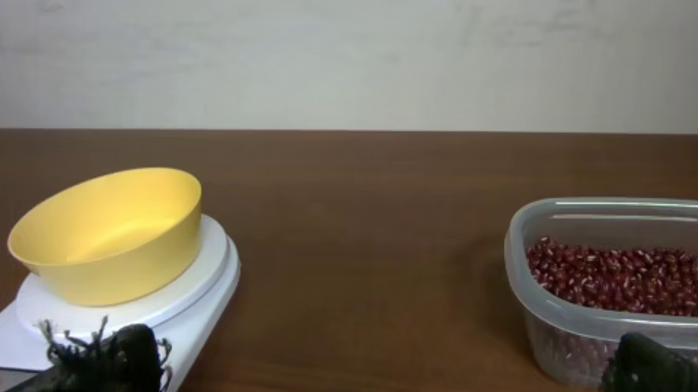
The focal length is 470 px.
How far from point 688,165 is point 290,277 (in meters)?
0.442

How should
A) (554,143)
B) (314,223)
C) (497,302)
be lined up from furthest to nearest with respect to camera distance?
(554,143) > (314,223) > (497,302)

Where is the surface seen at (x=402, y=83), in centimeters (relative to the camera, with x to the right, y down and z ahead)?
(7.0, -14.4, 60.0)

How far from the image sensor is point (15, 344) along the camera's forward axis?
12.81 inches

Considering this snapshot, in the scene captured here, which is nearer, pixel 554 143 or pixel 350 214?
pixel 350 214

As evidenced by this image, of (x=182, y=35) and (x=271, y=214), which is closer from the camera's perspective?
(x=271, y=214)

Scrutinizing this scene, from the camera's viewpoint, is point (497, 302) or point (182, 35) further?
point (182, 35)

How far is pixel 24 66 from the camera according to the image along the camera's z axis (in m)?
0.705

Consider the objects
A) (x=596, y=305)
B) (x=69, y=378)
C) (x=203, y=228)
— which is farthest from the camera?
(x=203, y=228)

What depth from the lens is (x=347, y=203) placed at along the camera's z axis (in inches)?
19.12

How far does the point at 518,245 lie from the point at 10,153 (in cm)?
69.2

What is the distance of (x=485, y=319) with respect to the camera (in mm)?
330

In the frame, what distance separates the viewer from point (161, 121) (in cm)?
70.6

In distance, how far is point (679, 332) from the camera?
0.698 ft

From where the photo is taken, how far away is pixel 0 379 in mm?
303

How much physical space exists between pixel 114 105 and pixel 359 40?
37.7 cm

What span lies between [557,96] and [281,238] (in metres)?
0.380

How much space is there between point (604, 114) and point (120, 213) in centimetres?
54.3

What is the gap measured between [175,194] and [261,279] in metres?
0.095

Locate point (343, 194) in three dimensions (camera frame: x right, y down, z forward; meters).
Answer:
(-0.005, -0.002, 0.501)

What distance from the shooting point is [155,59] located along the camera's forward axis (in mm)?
655

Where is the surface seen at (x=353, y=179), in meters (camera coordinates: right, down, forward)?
(0.006, -0.018, 0.525)

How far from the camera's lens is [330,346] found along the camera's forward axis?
0.326 m
